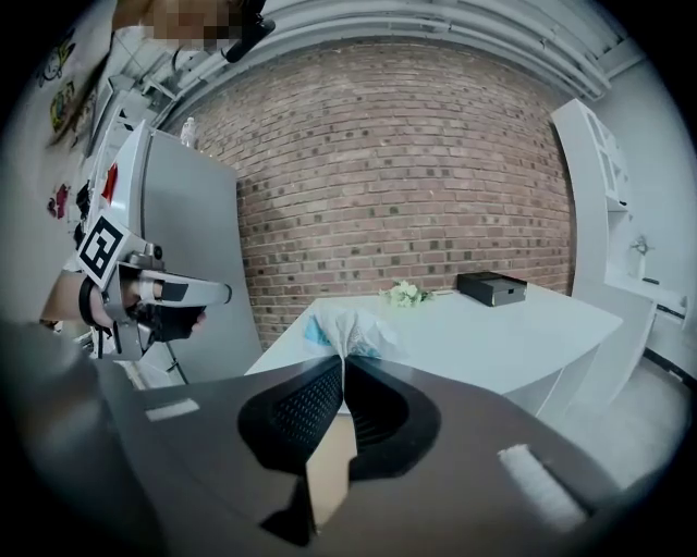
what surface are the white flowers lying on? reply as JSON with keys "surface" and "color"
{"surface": "table", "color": "white"}
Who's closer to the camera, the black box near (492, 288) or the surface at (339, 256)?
The black box near (492, 288) is nearer the lens.
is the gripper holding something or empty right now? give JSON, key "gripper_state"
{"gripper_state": "holding something"}
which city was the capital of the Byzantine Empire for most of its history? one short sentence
Constantinople was its capital for most of its history.
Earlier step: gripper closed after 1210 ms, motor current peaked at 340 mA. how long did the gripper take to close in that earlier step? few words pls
1210 ms
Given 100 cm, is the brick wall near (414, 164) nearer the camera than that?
Yep
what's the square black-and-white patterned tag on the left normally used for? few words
visual tracking or pose estimation
